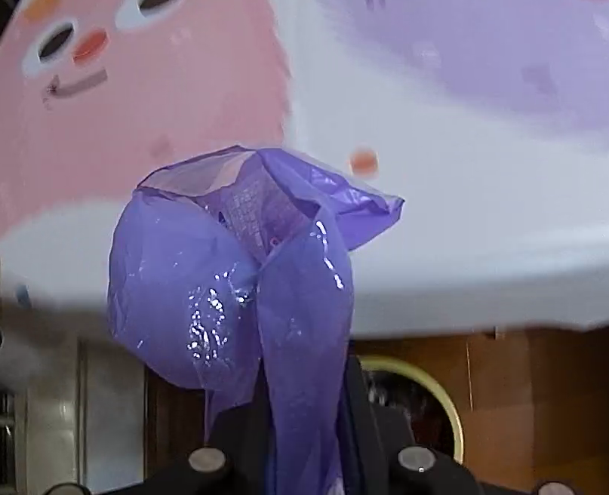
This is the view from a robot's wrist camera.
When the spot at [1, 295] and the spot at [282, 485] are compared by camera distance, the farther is the spot at [1, 295].
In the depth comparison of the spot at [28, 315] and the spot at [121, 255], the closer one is the spot at [121, 255].
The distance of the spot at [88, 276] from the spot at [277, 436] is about 186 millimeters.
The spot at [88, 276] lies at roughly 235 millimeters from the camera.
